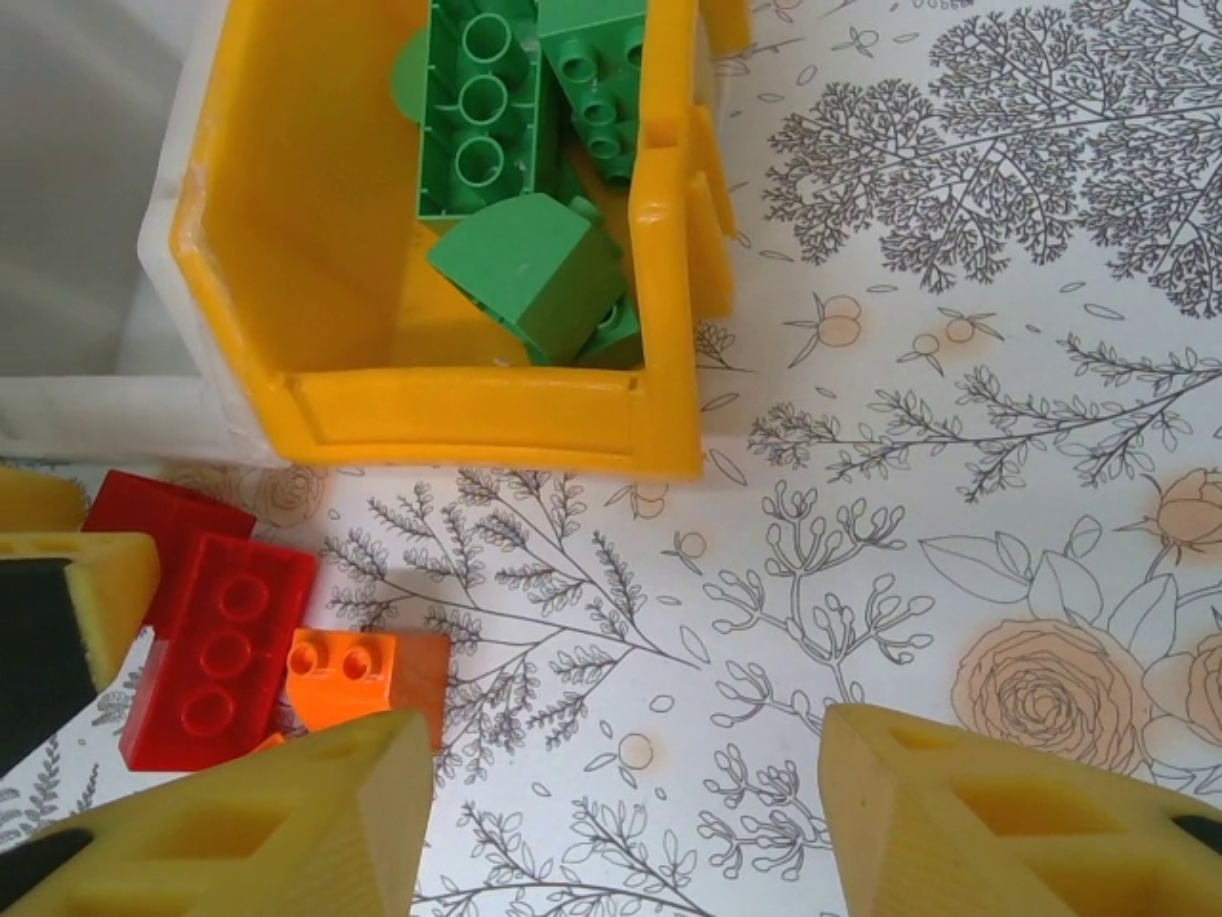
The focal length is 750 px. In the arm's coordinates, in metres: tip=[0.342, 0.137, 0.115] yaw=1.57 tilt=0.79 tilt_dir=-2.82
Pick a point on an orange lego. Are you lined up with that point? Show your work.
Orange lego: pixel (346, 673)
Where the gripper would land if lowered straight down: (745, 712)
Error right in the image ≈ -0.093 m
Error up in the image ≈ 0.011 m
Image right, in the arm's axes = (cos(yaw), sin(yaw)) = (cos(1.57), sin(1.57)) = (0.001, 1.000)
Image up, in the arm's axes = (-sin(yaw), cos(yaw)) = (-1.000, 0.001)
Move = error right × image right + error up × image up = -0.093 × (0.001, 1.000) + 0.011 × (-1.000, 0.001) = (-0.011, -0.093) m
New position = tip + move = (0.342, 0.137) + (-0.011, -0.093) = (0.331, 0.044) m
Distance to move = √((-0.011)² + (-0.093)²) = 0.094 m
Lined up (within 0.02 m)? 0.094 ≥ 0.02, so no
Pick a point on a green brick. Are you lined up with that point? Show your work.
Green brick: pixel (489, 132)
Where the gripper would land if lowered straight down: (745, 712)
Error right in the image ≈ -0.048 m
Error up in the image ≈ 0.144 m
Image right, in the arm's axes = (cos(yaw), sin(yaw)) = (cos(1.57), sin(1.57)) = (0.001, 1.000)
Image up, in the arm's axes = (-sin(yaw), cos(yaw)) = (-1.000, 0.001)
Move = error right × image right + error up × image up = -0.048 × (0.001, 1.000) + 0.144 × (-1.000, 0.001) = (-0.144, -0.048) m
New position = tip + move = (0.342, 0.137) + (-0.144, -0.048) = (0.198, 0.089) m
Distance to move = √((-0.144)² + (-0.048)²) = 0.152 m
Lined up (within 0.02 m)? 0.152 ≥ 0.02, so no
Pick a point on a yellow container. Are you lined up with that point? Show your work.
Yellow container: pixel (287, 144)
Where the gripper would land if lowered straight down: (745, 712)
Error right in the image ≈ -0.099 m
Error up in the image ≈ 0.143 m
Image right, in the arm's axes = (cos(yaw), sin(yaw)) = (cos(1.57), sin(1.57)) = (0.001, 1.000)
Image up, in the arm's axes = (-sin(yaw), cos(yaw)) = (-1.000, 0.001)
Move = error right × image right + error up × image up = -0.099 × (0.001, 1.000) + 0.143 × (-1.000, 0.001) = (-0.143, -0.099) m
New position = tip + move = (0.342, 0.137) + (-0.143, -0.099) = (0.199, 0.038) m
Distance to move = √((-0.143)² + (-0.099)²) = 0.174 m
Lined up (within 0.02 m)? 0.174 ≥ 0.02, so no
